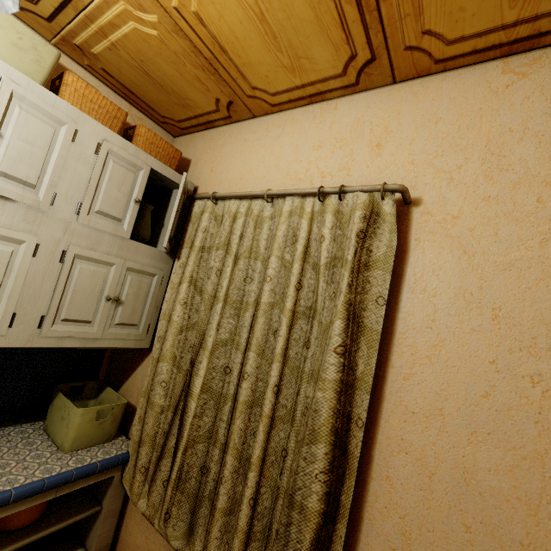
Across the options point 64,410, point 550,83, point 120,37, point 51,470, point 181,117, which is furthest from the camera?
point 181,117

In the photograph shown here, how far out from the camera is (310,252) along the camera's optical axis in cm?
121

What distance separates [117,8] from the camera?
1237mm

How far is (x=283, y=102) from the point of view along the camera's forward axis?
1.57 metres

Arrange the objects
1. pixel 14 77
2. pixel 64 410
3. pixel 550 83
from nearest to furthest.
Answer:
pixel 550 83
pixel 14 77
pixel 64 410

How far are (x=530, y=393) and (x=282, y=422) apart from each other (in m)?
0.83

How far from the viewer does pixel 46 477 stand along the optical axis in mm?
1239

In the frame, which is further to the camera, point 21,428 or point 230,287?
point 21,428

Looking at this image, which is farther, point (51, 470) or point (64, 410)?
point (64, 410)

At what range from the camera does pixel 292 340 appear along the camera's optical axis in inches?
45.9

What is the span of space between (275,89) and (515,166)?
1.17 meters

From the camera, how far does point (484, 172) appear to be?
102 centimetres

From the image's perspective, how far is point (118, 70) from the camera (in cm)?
162

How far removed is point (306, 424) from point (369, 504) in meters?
0.35

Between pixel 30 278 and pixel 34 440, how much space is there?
914 millimetres

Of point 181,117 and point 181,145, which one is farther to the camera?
point 181,145

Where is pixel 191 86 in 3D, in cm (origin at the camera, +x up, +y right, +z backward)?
(111, -49, -161)

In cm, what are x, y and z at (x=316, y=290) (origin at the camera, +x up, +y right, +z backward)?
(-7, 18, -120)

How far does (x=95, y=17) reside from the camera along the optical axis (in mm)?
1312

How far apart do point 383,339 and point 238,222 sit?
3.02ft

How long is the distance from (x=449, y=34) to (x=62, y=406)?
250 cm

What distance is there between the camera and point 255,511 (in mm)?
1088

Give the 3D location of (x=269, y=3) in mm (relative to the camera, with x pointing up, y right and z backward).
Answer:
(1057, -25, -1072)
